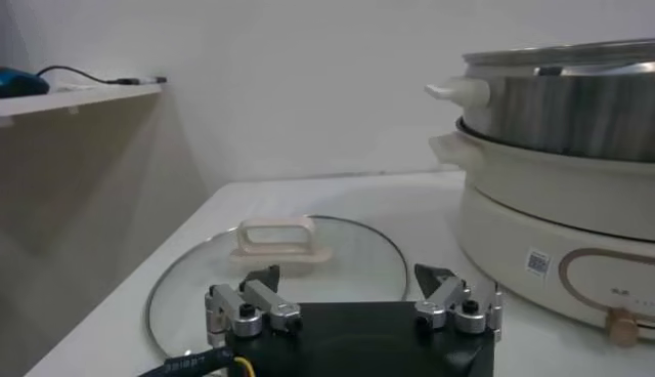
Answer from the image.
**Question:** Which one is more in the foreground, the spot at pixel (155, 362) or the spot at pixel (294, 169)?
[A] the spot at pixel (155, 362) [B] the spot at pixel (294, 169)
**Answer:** [A]

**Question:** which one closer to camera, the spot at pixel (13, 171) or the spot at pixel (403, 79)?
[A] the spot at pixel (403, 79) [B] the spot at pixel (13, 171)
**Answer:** [A]

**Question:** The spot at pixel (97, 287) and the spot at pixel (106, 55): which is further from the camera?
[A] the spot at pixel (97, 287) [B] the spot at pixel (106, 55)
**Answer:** [A]

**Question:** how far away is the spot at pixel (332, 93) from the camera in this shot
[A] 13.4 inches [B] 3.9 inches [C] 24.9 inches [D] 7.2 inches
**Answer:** [C]

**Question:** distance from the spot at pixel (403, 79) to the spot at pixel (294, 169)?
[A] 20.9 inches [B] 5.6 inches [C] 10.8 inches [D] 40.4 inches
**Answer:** [C]

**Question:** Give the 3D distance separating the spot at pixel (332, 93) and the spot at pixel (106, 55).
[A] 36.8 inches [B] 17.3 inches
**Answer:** [B]

